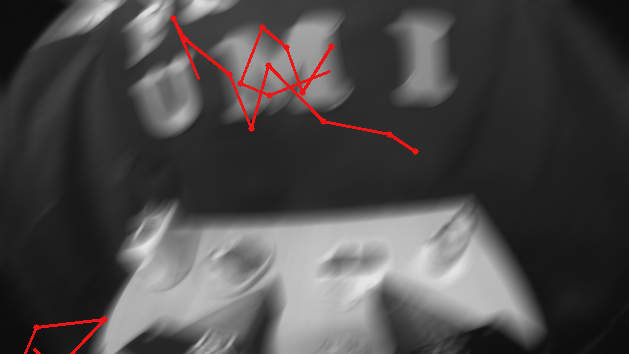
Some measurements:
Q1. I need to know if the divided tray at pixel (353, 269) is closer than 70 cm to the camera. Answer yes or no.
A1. Yes.

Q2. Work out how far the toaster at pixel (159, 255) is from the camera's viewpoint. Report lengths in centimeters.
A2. Its depth is about 48.0 cm.

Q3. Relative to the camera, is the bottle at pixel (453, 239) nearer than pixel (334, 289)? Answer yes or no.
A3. Yes.

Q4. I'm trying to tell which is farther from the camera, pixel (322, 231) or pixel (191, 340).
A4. pixel (322, 231)

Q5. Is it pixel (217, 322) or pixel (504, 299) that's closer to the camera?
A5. The nearer one is pixel (217, 322).

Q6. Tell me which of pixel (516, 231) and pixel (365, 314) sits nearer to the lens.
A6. Pixel (365, 314) is in front.

